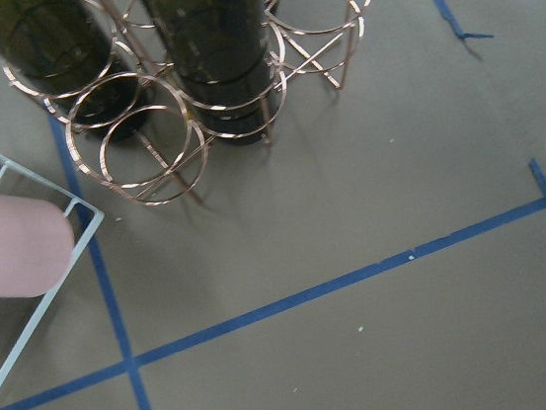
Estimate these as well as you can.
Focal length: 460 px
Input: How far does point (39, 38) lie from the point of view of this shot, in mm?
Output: 300 millimetres or so.
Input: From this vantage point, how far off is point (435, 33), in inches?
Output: It's about 17.8 inches away.
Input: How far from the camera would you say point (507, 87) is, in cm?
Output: It's about 43.7 centimetres away.
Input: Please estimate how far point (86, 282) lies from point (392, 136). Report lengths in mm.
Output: Roughly 313 millimetres.
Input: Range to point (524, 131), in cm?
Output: That's 42.8 centimetres.
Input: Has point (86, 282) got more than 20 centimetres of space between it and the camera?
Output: yes
